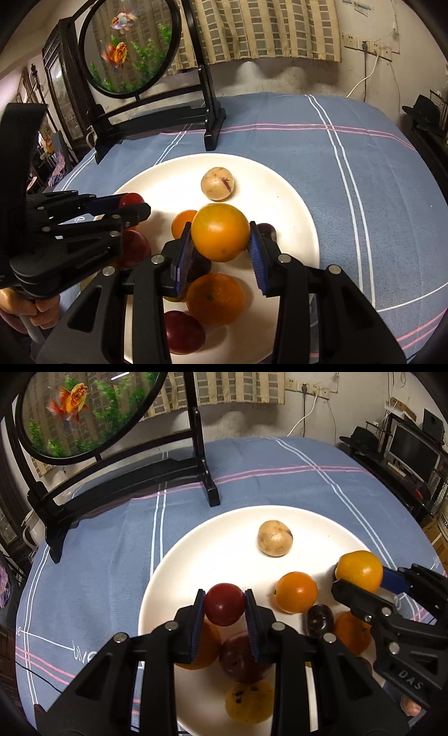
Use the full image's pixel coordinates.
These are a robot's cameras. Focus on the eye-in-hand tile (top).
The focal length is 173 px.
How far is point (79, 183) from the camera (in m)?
0.329
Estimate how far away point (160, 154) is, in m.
0.328
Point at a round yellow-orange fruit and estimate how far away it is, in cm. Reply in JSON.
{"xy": [220, 231], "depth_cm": 9.3}
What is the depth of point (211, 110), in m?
0.308
